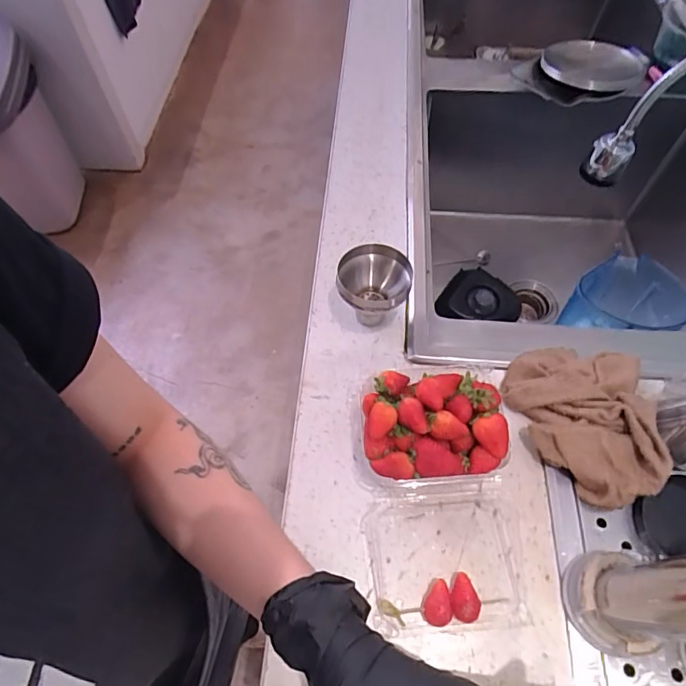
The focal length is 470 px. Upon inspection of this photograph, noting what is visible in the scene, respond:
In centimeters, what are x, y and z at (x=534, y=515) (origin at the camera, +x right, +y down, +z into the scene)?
(18.8, 17.0, 46.2)

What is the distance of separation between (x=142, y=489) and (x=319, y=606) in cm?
14.9

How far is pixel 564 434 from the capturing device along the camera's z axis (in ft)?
1.532

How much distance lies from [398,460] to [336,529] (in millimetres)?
96

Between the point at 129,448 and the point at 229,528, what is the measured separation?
0.302 ft

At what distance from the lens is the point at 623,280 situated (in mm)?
761

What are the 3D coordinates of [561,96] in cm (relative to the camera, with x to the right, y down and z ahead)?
(39.6, -44.8, 85.2)

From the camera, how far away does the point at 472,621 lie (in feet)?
1.353

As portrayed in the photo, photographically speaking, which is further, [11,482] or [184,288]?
[184,288]

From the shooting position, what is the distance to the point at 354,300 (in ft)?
1.683

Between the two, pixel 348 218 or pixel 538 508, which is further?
pixel 348 218

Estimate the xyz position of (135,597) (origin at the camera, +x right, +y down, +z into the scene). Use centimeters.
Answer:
(-12.6, 15.5, 28.6)

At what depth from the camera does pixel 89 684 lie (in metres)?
0.228

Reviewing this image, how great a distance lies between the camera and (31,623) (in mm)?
208

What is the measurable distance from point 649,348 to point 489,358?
18.2cm

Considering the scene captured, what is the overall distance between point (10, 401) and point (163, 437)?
147 millimetres

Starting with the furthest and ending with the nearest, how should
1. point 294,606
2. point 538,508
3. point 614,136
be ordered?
point 614,136
point 538,508
point 294,606

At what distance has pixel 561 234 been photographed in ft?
3.301

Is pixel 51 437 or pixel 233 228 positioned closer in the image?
pixel 51 437

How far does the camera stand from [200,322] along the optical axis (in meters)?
1.519

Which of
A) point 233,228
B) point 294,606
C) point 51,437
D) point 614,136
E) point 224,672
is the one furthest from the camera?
point 233,228

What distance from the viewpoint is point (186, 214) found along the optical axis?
170.6cm

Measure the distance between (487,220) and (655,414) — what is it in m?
0.663
